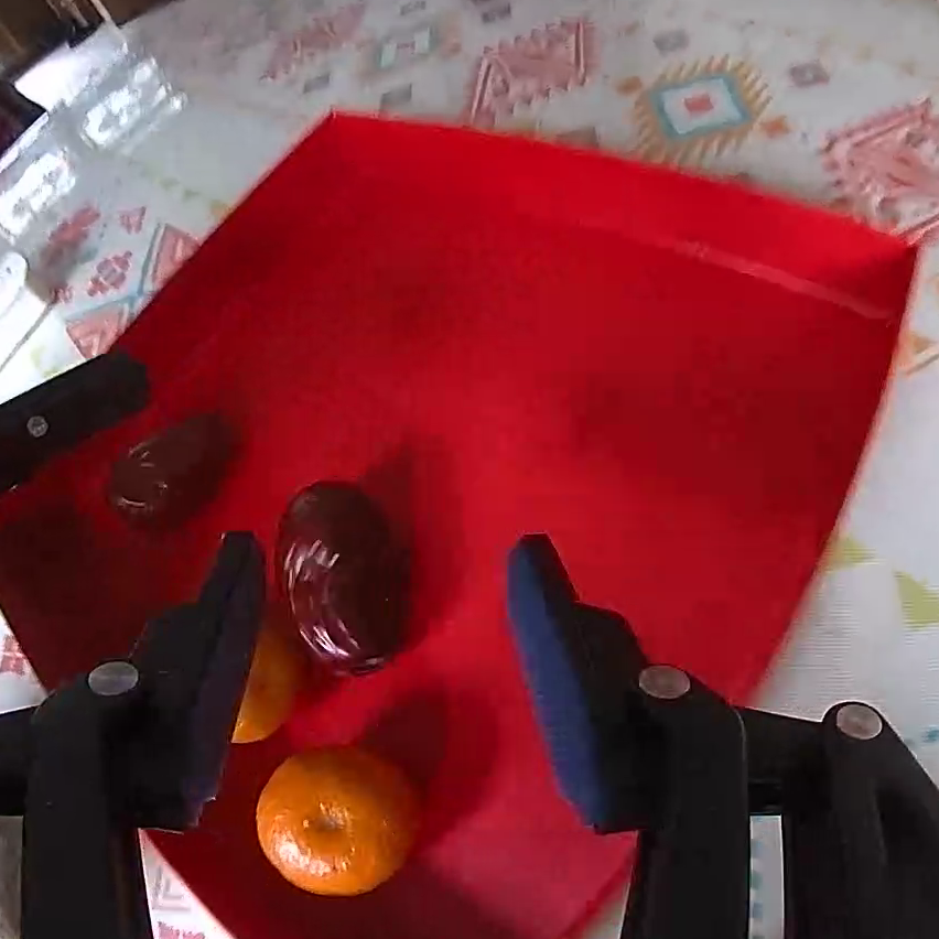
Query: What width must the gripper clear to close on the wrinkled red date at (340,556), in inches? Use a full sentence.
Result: The width across the wrinkled red date at (340,556) works out to 1.3 in.
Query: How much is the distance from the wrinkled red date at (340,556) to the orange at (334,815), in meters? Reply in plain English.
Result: Straight-line distance, the wrinkled red date at (340,556) to the orange at (334,815): 0.063 m.
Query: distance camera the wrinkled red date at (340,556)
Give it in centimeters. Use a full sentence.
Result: The camera is separated from the wrinkled red date at (340,556) by 16.0 cm.
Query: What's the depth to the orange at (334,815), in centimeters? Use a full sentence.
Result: In camera coordinates, the orange at (334,815) has a depth of 12.1 cm.
